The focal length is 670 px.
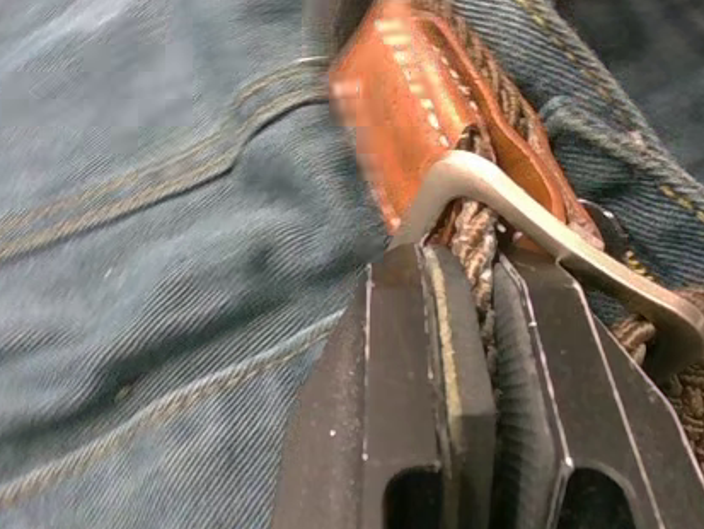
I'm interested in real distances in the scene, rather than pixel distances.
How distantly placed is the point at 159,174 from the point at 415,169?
91 mm

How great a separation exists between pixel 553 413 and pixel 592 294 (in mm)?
26

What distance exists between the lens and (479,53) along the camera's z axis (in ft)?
0.322

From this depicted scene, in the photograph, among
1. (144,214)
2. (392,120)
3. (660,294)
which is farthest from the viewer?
(144,214)

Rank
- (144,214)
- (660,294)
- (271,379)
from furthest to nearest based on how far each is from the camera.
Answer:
(144,214) > (271,379) > (660,294)

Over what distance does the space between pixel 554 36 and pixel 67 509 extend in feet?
0.416

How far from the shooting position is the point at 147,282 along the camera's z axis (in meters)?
0.153

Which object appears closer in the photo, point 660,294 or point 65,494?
point 660,294

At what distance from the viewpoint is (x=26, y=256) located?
17.2 cm

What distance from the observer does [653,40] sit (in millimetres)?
147

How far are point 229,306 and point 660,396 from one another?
98mm

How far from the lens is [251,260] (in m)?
0.144

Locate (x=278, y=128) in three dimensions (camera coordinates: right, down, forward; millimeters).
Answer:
(-17, -31, 155)

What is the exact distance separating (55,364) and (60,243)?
0.033 m

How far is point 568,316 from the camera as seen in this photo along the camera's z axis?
0.068m

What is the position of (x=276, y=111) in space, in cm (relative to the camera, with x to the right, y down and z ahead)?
(-1.7, -3.5, 15.7)

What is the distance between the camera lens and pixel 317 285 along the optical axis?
0.137 m

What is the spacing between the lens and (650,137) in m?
0.101

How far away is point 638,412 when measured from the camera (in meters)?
0.060

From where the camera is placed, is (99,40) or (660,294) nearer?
(660,294)

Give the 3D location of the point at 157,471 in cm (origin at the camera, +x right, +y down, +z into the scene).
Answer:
(-3.8, 4.0, 13.3)

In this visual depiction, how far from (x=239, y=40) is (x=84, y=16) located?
0.211ft
